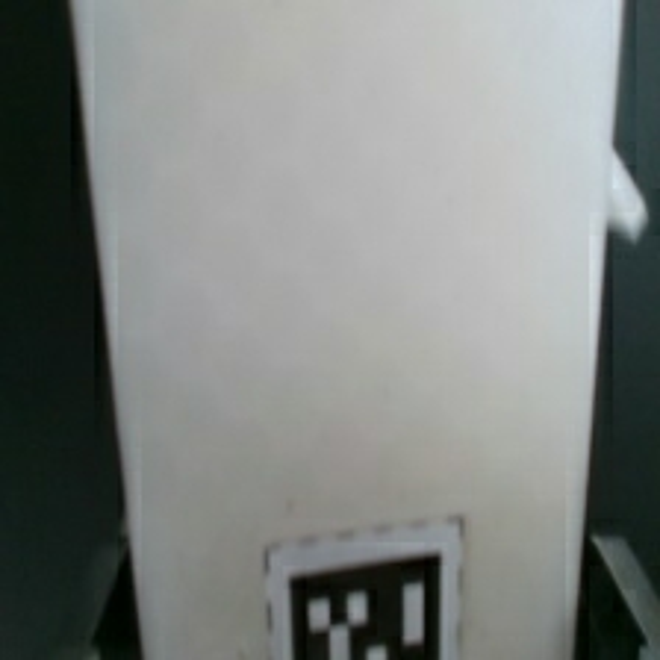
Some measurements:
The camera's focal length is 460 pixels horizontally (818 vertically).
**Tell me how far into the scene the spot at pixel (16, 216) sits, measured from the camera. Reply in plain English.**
Seen from the camera, the spot at pixel (16, 216) lies at a depth of 8.0 inches.

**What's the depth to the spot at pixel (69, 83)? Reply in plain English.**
The spot at pixel (69, 83) is at a depth of 7.7 inches.

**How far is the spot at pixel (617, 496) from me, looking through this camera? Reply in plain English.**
From the lens, the spot at pixel (617, 496) is about 10.6 inches away.

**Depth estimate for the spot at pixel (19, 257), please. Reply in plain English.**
The spot at pixel (19, 257) has a depth from the camera of 8.1 inches.

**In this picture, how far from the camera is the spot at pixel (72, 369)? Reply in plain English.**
From the viewpoint of this photo, the spot at pixel (72, 369) is 8.5 inches away.

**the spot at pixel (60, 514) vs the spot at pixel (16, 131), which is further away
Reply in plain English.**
Between the spot at pixel (60, 514) and the spot at pixel (16, 131), the object deeper in the scene is the spot at pixel (60, 514).

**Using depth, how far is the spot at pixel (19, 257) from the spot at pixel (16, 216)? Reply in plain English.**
The distance from the spot at pixel (19, 257) to the spot at pixel (16, 216) is 0.4 inches.

